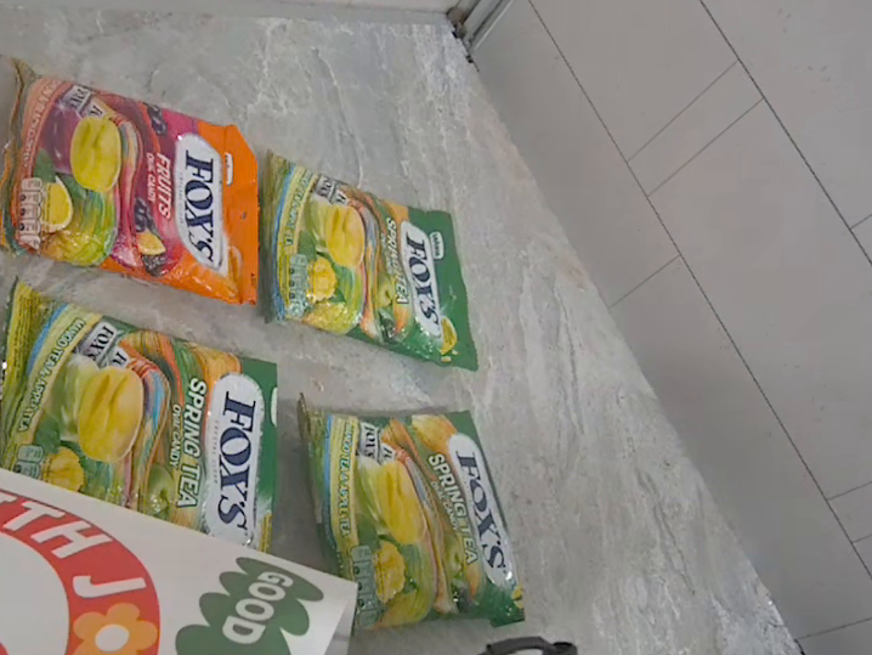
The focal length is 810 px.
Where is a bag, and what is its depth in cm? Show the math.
Pixel: (131, 186)
Edge pixels: (7, 153), (256, 213)
Apparent size = √((256 - 7)² + (213 - 153)²) = 256 px
Real size ≈ 16.1 cm
Depth = focal length · real size / apparent size = 810 · 16.1 / 256 = 50.9 cm
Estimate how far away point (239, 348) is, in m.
0.54
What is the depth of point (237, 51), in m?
0.64
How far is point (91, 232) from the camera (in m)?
0.48
